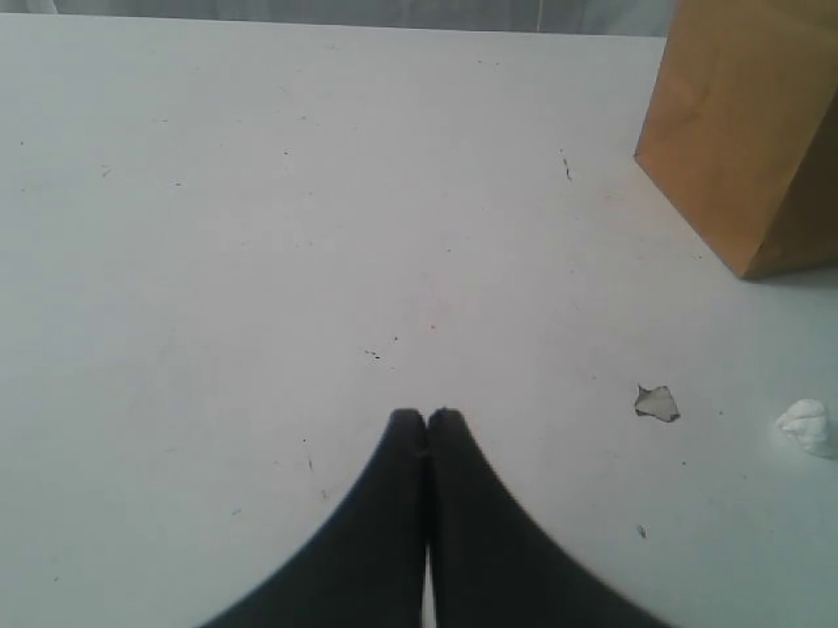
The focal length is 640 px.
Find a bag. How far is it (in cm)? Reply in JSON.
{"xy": [737, 144], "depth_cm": 35.8}
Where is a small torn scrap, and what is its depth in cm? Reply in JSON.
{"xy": [656, 402], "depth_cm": 30.8}
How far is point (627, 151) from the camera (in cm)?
49.5
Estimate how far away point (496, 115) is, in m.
0.536
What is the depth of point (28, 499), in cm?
26.0
